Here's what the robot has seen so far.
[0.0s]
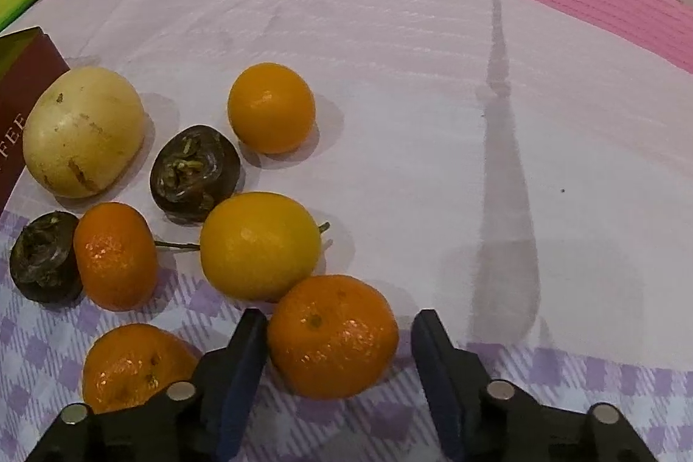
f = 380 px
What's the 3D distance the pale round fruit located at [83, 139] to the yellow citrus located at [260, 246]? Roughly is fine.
9 cm
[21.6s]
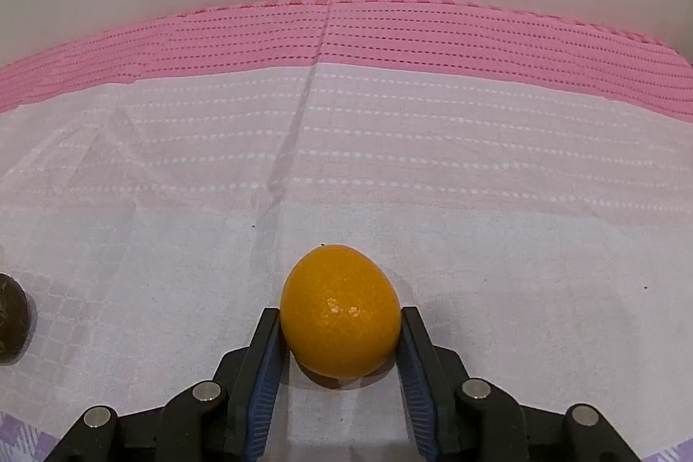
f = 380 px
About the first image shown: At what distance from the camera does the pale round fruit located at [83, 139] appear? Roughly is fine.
13 cm, roughly.
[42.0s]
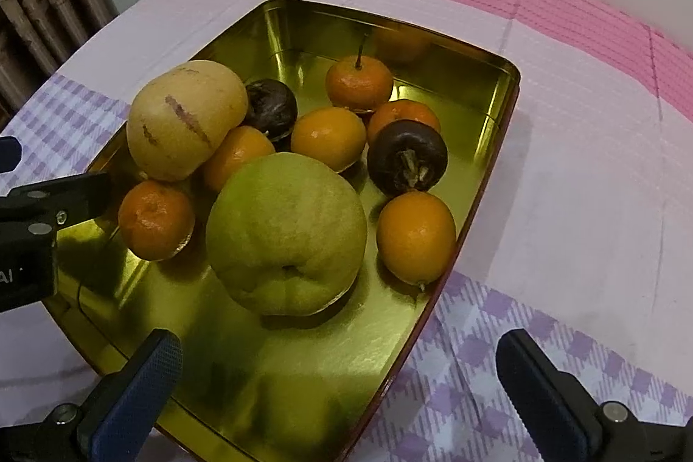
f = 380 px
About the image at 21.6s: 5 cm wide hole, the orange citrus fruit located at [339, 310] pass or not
yes
